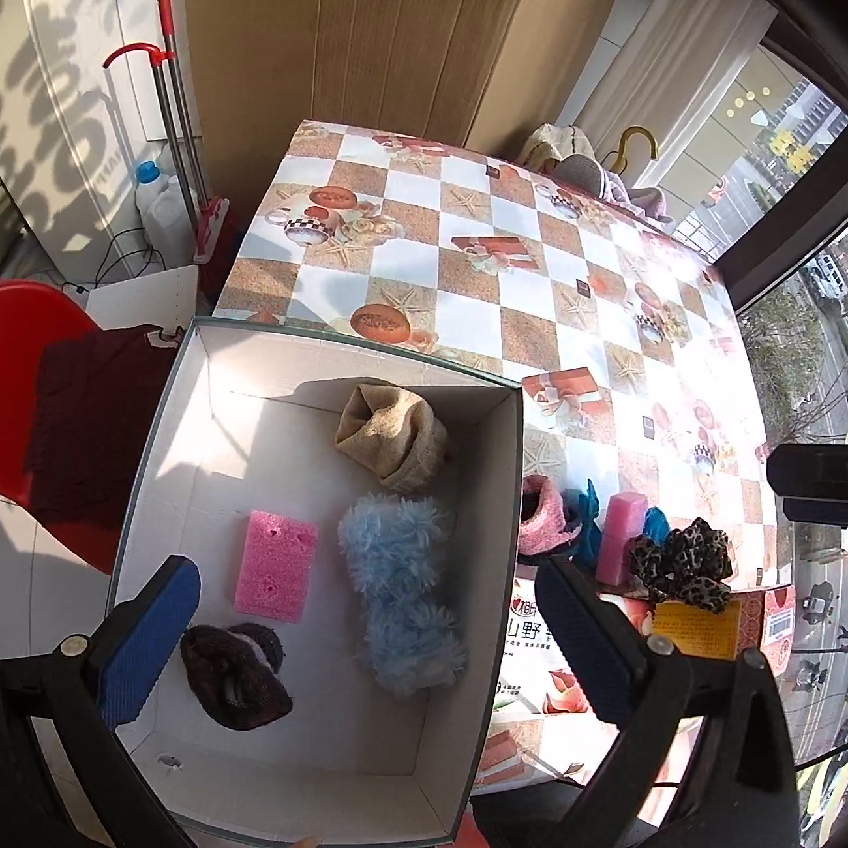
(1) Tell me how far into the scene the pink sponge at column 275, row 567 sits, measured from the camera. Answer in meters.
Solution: approx. 0.247 m
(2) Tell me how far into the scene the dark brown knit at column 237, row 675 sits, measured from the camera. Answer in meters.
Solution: approx. 0.182 m
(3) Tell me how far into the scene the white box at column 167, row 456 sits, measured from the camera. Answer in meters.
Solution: approx. 0.214 m
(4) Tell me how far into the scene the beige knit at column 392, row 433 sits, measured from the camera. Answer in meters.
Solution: approx. 0.248 m
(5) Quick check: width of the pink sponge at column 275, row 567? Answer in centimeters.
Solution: approx. 4.7 cm
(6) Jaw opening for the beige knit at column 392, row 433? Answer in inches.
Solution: approx. 2.9 in
